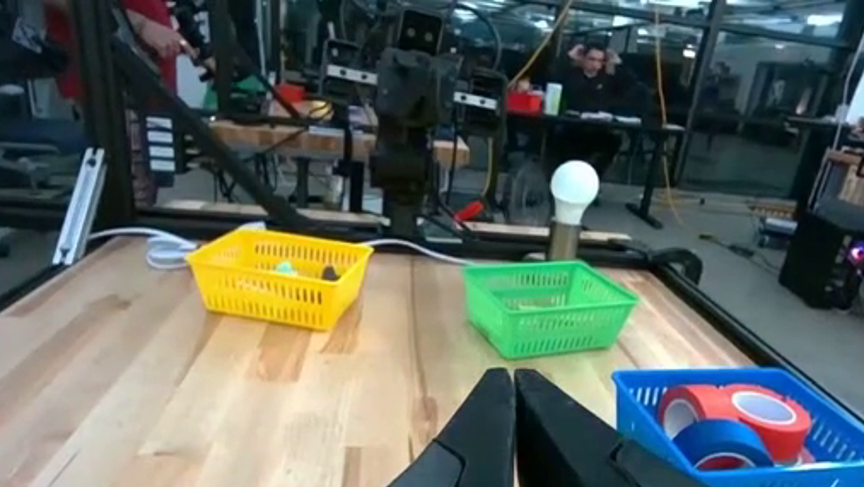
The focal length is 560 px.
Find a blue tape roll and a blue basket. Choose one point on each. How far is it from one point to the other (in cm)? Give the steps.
Blue tape roll: at (721, 445), depth ≈ 33.9 cm
Blue basket: at (827, 484), depth ≈ 33.4 cm
Difference in the image plane ≈ 6.7 cm
Depth difference = 33.9 - 33.4 = 0.5 cm
Distance = √(difference in the image plane² + depth difference²) = √(6.7² + 0.5²) = 6.7 cm
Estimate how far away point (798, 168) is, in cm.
372.8
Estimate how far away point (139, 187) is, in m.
0.72
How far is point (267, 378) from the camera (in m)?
0.45
